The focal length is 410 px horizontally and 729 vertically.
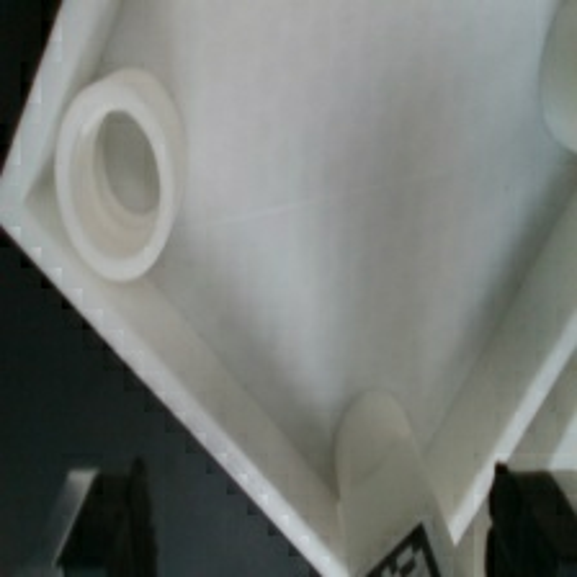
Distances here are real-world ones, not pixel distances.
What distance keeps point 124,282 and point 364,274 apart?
0.283ft

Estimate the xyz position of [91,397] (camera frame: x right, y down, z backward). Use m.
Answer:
(-0.080, 0.026, -0.163)

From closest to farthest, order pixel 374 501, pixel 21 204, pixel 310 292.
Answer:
pixel 21 204 < pixel 374 501 < pixel 310 292

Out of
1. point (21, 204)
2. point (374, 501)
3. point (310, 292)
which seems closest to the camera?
point (21, 204)

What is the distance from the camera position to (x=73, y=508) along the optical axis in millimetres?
72

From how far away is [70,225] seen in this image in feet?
0.385

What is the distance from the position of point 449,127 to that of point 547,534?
0.098 meters

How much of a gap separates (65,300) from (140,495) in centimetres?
9.6

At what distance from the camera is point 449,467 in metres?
0.161

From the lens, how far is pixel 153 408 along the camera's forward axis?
16.6 centimetres

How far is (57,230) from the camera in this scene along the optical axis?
0.120 meters

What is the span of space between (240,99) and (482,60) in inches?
3.40

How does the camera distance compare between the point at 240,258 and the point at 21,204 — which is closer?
the point at 21,204

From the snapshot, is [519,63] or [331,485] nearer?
[519,63]

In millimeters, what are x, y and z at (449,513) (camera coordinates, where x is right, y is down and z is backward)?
(59, 49, -155)

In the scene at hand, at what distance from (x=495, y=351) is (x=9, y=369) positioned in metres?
0.190

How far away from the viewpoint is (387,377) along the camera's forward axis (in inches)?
6.53

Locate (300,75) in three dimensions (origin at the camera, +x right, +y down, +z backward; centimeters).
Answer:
(0.3, -4.1, -14.1)

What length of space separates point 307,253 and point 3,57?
11.0 cm

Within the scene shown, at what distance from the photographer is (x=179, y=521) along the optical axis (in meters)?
0.178

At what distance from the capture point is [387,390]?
167 millimetres

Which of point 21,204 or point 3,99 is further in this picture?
point 3,99

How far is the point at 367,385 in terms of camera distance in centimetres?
16.6
